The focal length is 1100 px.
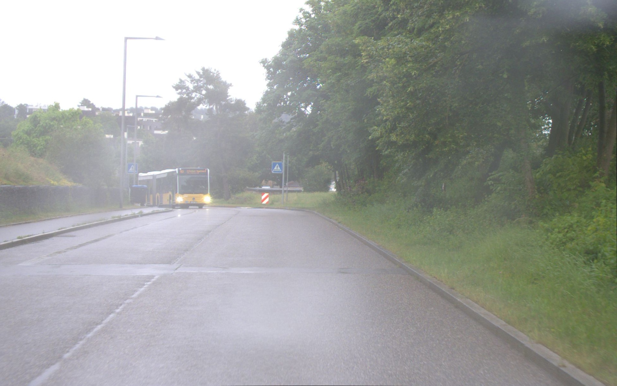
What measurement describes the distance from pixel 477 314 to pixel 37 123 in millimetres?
66163

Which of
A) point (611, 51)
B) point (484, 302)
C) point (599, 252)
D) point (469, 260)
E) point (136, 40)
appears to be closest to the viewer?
point (484, 302)

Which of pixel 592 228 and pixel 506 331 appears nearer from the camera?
pixel 506 331

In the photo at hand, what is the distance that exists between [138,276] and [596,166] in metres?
10.8

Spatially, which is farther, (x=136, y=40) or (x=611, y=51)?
(x=136, y=40)

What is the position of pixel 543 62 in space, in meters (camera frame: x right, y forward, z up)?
(4.92, 22.86, 2.62)

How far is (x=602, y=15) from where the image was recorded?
18420 mm

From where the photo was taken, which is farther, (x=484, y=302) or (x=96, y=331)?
(x=484, y=302)

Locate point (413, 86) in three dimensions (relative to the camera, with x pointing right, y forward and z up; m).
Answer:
(1.96, 20.14, 1.86)

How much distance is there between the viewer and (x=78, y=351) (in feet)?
29.2

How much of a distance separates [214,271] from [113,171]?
35.6m

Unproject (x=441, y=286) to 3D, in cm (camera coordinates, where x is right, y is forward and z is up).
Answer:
(175, 1425, -125)

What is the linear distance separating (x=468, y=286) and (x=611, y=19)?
7279mm

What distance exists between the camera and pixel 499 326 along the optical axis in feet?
35.2

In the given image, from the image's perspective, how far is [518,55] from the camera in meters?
19.6

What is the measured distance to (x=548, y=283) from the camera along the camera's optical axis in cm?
1263

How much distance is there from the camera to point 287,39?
215 ft

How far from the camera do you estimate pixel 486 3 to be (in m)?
19.1

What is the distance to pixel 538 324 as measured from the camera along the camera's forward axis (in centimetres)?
977

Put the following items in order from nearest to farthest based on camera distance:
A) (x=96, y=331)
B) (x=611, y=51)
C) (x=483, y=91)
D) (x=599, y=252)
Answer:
1. (x=96, y=331)
2. (x=599, y=252)
3. (x=611, y=51)
4. (x=483, y=91)

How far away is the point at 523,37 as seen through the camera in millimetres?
19919

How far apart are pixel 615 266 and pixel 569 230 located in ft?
11.2

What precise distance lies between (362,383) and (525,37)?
13.2 m
